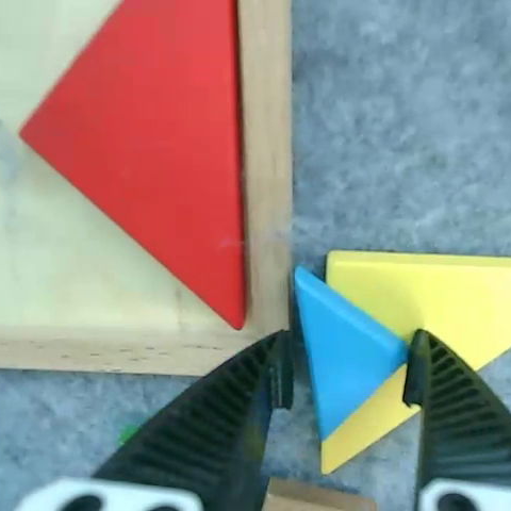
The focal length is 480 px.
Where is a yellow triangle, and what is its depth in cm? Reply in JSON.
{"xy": [472, 293], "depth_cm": 11.4}
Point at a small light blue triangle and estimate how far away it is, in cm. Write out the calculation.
Position in the image: (344, 346)
Opposite edges: (307, 354), (399, 337)
Span in the image = √((399 - 307)² + (354 - 337)²) = 94 px
Real span ≈ 2.3 cm
Distance from the camera = focal length · real span / span in the image = 480 · 2.3 / 94 = 11.7 cm
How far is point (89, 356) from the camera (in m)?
0.128
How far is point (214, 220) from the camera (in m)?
0.114
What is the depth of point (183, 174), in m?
0.110
